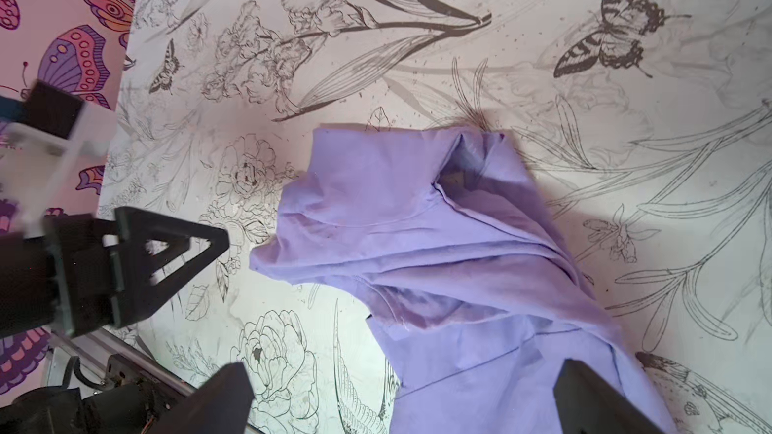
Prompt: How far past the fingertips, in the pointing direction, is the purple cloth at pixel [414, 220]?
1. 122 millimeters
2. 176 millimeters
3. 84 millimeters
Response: 2

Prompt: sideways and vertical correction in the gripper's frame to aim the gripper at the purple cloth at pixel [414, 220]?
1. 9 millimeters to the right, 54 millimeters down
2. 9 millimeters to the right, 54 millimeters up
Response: 1

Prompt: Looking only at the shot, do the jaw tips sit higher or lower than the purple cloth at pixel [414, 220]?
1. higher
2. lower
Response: 2

